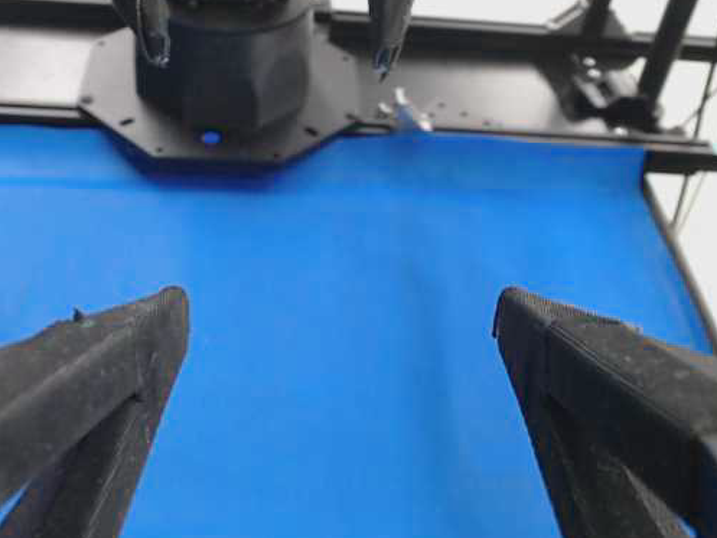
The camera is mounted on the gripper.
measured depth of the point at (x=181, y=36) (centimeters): 59.1
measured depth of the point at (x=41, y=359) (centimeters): 11.8
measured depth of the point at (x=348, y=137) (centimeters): 65.7
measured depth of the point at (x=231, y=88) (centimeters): 61.3
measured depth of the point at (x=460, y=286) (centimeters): 58.3
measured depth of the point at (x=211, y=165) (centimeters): 61.3
